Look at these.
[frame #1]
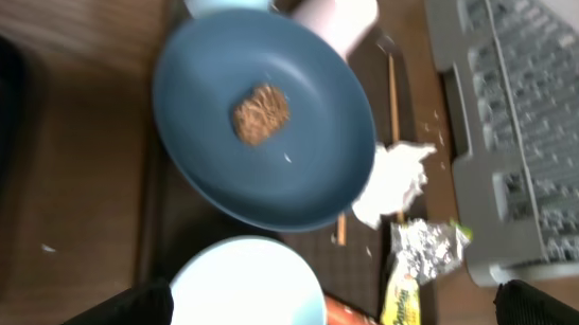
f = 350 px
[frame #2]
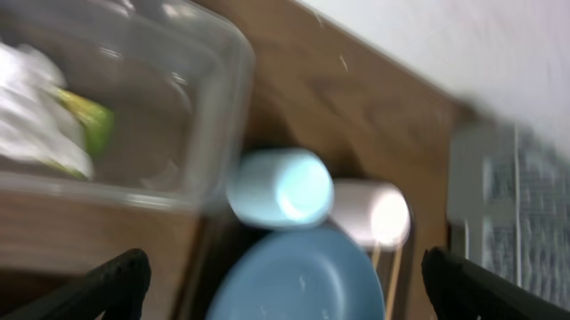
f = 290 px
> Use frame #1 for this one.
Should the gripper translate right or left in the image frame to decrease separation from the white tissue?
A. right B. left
A.
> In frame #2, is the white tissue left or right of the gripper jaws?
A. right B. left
B.
